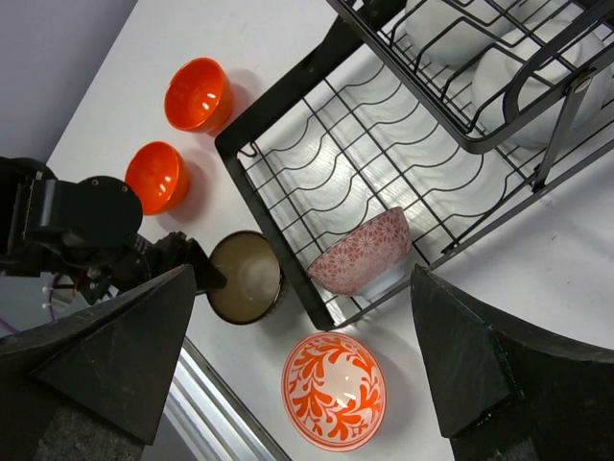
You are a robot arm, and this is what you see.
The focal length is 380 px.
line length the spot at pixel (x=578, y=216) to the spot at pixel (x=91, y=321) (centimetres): 41.3
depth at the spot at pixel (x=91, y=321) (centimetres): 8.9
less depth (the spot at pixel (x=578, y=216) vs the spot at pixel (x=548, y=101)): spot at pixel (x=548, y=101)
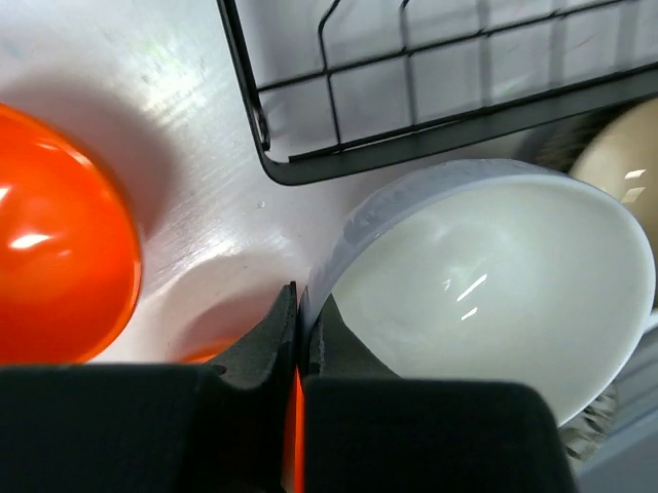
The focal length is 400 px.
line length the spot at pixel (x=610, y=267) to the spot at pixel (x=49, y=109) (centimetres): 23.4
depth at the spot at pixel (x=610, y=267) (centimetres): 13.4
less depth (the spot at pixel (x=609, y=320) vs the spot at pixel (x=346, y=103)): spot at pixel (x=609, y=320)
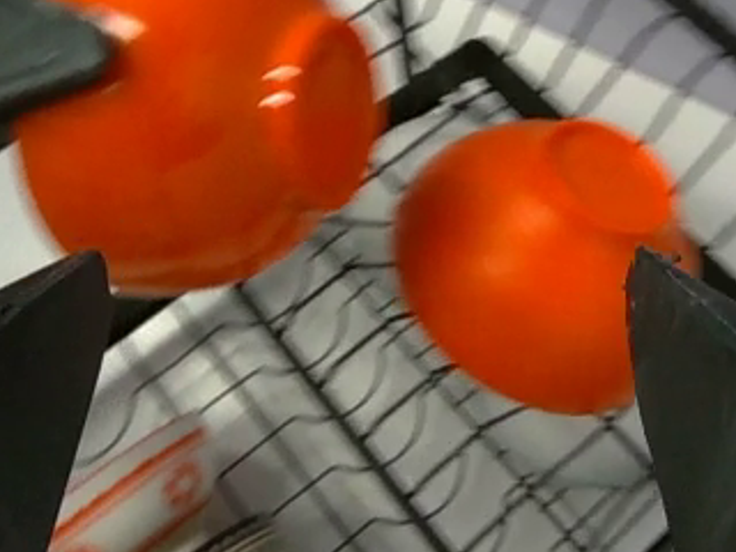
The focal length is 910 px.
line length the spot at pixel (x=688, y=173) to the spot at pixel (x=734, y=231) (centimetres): 4.6
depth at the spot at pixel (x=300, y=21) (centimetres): 22.0
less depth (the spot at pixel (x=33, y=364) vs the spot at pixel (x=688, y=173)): spot at pixel (x=33, y=364)
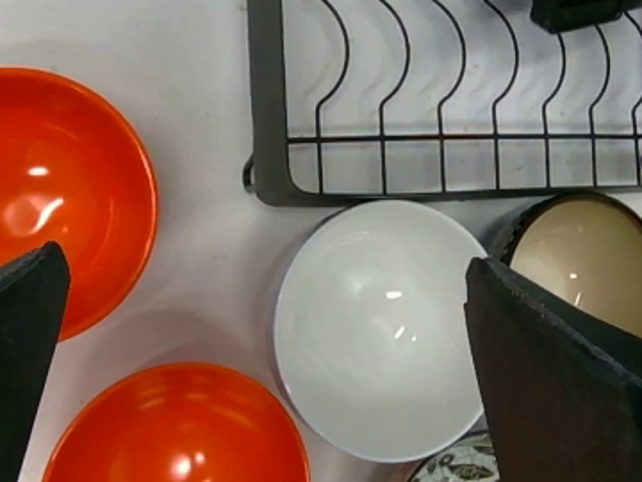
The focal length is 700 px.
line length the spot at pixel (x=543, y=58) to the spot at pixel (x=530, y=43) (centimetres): 1.2
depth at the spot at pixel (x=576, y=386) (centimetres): 9.5
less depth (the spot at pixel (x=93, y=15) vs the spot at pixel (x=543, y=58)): spot at pixel (x=93, y=15)
